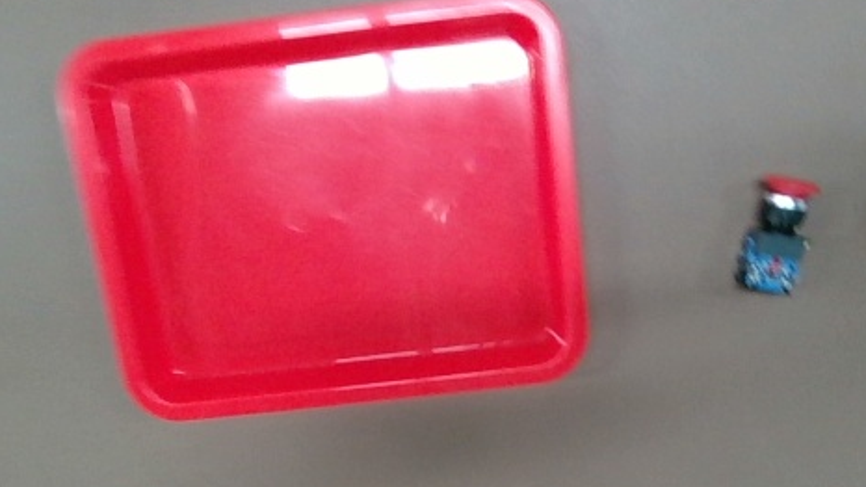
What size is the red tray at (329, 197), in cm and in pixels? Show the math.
Physical size ≈ 33.0 cm
Edges: (94, 235), (576, 179)
Size in pixels = √((576 - 94)² + (235 - 179)²) = 485 px
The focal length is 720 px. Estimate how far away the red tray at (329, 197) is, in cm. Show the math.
Distance = focal length × physical size / size in pixels = 720 × 33.0 / 485 = 49.0 cm
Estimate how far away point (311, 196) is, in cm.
51.4
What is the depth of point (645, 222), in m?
0.52
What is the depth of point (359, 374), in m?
0.53
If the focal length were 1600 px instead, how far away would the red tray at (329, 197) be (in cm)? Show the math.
Distance = focal length × physical size / size in pixels = 1600 × 33.0 / 485 = 108.9 cm
